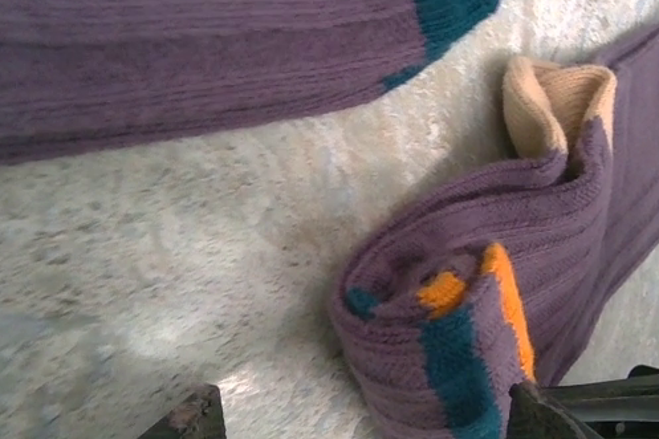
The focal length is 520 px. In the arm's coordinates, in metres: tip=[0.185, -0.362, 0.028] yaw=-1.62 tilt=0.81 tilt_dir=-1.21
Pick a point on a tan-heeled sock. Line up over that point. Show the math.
Tan-heeled sock: pixel (654, 139)
Spot straight below the gripper: (297, 376)
Offset right in the image ≈ 0.185 m
Offset up in the image ≈ 0.048 m
Image right, in the arm's axes = (cos(yaw), sin(yaw)) = (cos(-1.62), sin(-1.62)) = (-0.049, -0.999)
Image up, in the arm's axes = (-sin(yaw), cos(yaw)) = (0.999, -0.049)
Move = offset right * image right + offset up * image up = 0.185 * (-0.049, -0.999) + 0.048 * (0.999, -0.049) = (0.039, -0.187) m
Goal = tip + move = (0.185, -0.362) + (0.039, -0.187) = (0.224, -0.549) m
Length of the move = sqrt(0.039^2 + (-0.187)^2) = 0.191 m
Lined up to begin with (within 0.02 m)? 0.191 >= 0.02, so no
